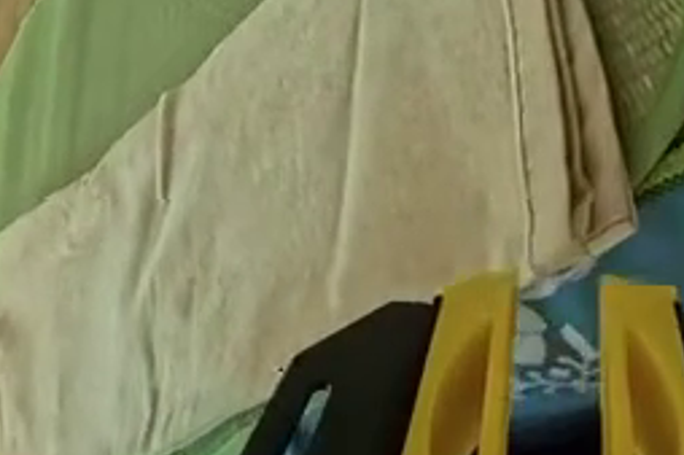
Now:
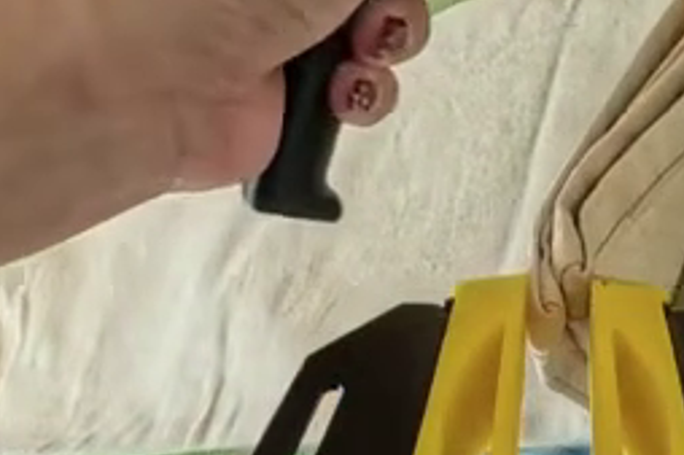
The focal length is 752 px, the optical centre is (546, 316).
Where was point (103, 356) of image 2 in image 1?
[64, 408]
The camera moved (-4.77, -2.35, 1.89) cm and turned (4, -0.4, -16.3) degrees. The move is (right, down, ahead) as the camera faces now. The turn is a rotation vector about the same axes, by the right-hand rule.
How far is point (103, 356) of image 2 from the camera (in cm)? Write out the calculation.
Same point in image 1: (64, 408)
Lens distortion: too large to triangulate
Estimated depth ~ 38.6 cm
